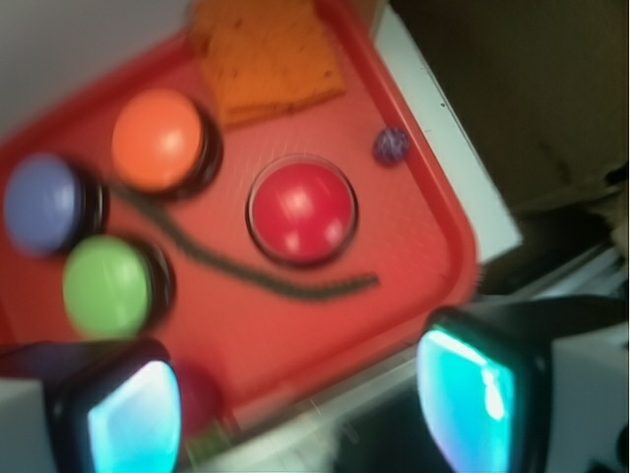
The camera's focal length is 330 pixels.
If you measured straight from the point seen at (300, 210) to the point seen at (392, 147) with a ruler, what would you get? 3.3 inches
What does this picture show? It shows a red tray holding several round, coloured objects, an orange cloth, a dark fuzzy strip and a small purple ball, with two gripper fingers at the bottom edge.
Looking at this photo, what's the depth of the point at (451, 200)? 9.6 inches
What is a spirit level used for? It is used to check whether a surface is perfectly horizontal or vertical.
Compare the depth of the point seen at (392, 147) and the point at (454, 68). Which is farther? The point at (454, 68)
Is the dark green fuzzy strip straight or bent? It is bent into a gentle curve.
Please tell me the depth of the point at (305, 341) as seen from the camera. 10.2 inches
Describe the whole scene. A red tray with a raised rim fills much of the view, holding round objects with orange, blue, green and red tops, along with an orange cloth, a dark fuzzy strip and a small purple ball. Two gripper fingers with glowing bluish pads reach in from the bottom. The area beyond the tray on the right is dark and cluttered, and the picture is a bit blurry.
